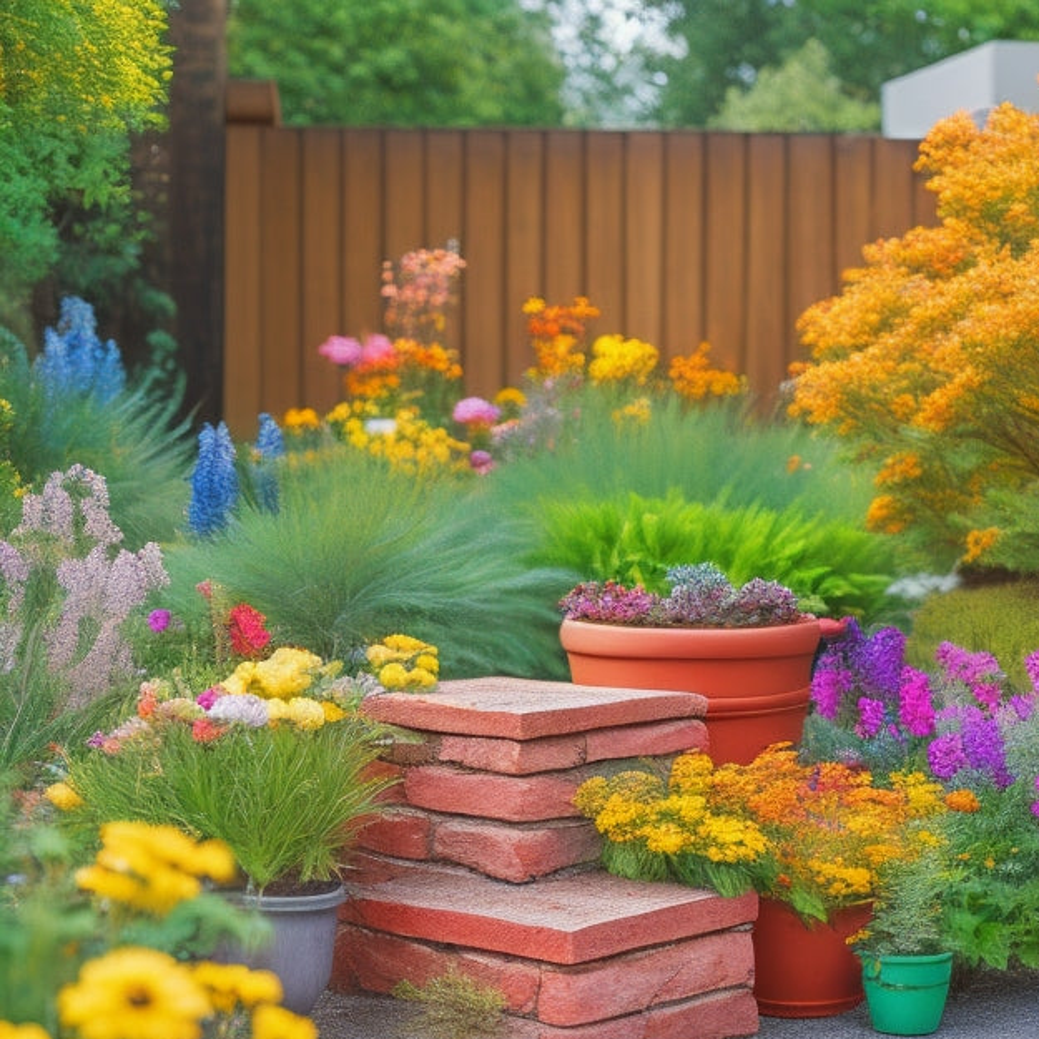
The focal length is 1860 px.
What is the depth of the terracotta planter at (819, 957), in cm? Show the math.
Opposite edges: (779, 900), (779, 1018)
Actual size ≈ 25.8 cm
Size in pixels = 1018 - 900 = 118 px
Depth = focal length * actual size / size in pixels = 1860 * 25.8 / 118 = 406.7 cm
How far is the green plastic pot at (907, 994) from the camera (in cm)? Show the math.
Opposite edges: (862, 982), (951, 982)
Actual size ≈ 18.8 cm
Size in pixels = 951 - 862 = 89 px
Depth = focal length * actual size / size in pixels = 1860 * 18.8 / 89 = 392.9 cm
